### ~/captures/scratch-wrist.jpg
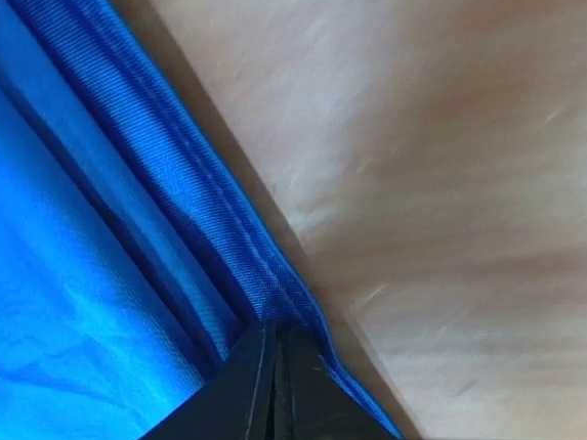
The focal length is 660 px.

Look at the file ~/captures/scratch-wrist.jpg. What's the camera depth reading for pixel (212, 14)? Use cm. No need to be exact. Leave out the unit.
11
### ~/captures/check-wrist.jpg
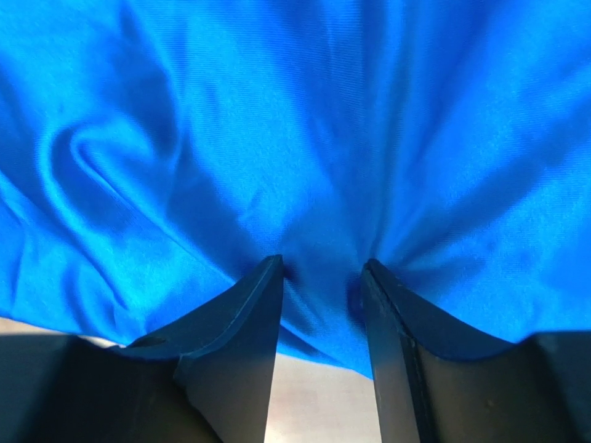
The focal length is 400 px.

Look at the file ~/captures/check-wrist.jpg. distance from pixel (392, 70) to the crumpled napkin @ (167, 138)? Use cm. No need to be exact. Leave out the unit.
8
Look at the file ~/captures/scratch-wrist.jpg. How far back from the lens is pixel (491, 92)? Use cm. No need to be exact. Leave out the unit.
11
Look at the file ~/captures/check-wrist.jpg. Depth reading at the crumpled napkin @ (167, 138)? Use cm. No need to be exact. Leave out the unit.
15
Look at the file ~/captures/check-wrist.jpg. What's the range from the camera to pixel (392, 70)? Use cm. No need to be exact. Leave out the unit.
12
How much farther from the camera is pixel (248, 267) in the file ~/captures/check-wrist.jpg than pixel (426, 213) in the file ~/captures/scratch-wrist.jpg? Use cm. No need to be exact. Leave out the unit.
4
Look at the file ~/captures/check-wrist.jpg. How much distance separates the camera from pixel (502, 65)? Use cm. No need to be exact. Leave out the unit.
12
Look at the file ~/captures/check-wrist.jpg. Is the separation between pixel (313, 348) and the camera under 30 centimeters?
yes
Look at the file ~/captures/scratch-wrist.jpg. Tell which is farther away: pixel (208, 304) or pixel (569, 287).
pixel (208, 304)
